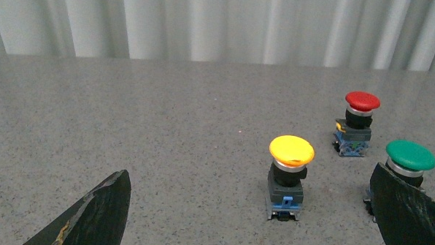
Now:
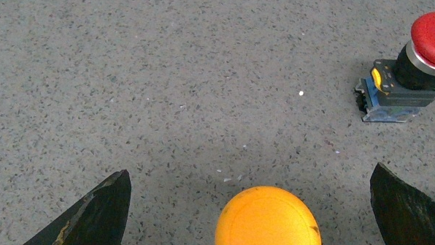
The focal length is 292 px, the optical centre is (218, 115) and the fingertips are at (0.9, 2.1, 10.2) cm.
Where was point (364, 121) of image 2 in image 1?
[340, 156]
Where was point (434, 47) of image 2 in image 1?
[358, 102]
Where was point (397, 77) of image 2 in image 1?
[348, 124]
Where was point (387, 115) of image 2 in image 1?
[352, 150]
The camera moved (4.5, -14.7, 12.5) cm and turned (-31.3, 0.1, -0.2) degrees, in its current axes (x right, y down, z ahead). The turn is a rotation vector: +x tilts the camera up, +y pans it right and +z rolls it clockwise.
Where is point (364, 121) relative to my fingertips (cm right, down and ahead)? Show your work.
Same point in image 1: (340, 156)
Lens distortion: small
With the camera's turn undone = (340, 156) rotated by (31.3, -0.1, 0.2) degrees = (349, -10)
Disparity in y = -10 - 121 = -131 px
Pixels from centre = -10 - 115 = -125 px
Depth = (focal length * move down - pixels from centre * move ahead) / disparity = (292 * (-14.7) - (-125) * 12.5) / (-131) = (-4292.4 - (-1562.5)) / (-131) = -2729.9 / (-131) = 20.8 cm
Right of the camera = (x - centre x) * depth / focal length = (364 - 218) * 20.8 / 292 = 10.4 cm
Down from the camera = (y - centre y) * depth / focal length = (121 - 115) * 20.8 / 292 = 0.4 cm
From the fingertips = (right, down, depth) - fingertips = (10.4, 0.4, 20.8) - (0.9, 2.1, 10.2) = (9.5, -1.7, 10.6) cm
Would closing now pinch that exact spot? no
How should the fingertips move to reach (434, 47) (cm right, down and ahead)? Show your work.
Same point in image 1: (358, 102)
Lens distortion: small
With the camera's turn undone = (358, 102) rotated by (31.3, -0.1, 0.2) degrees = (386, -80)
Disparity in y = -80 - 47 = -127 px
Pixels from centre = -80 - 115 = -195 px
Depth = (focal length * move down - pixels from centre * move ahead) / disparity = (292 * (-14.7) - (-195) * 12.5) / (-127) = (-4292.4 - (-2437.5)) / (-127) = -1854.9 / (-127) = 14.6 cm
Right of the camera = (x - centre x) * depth / focal length = (434 - 218) * 14.6 / 292 = 10.8 cm
Down from the camera = (y - centre y) * depth / focal length = (47 - 115) * 14.6 / 292 = -3.4 cm
From the fingertips = (right, down, depth) - fingertips = (10.8, -3.4, 14.6) - (0.9, 2.1, 10.2) = (9.9, -5.5, 4.4) cm
Would closing now pinch that exact spot? no
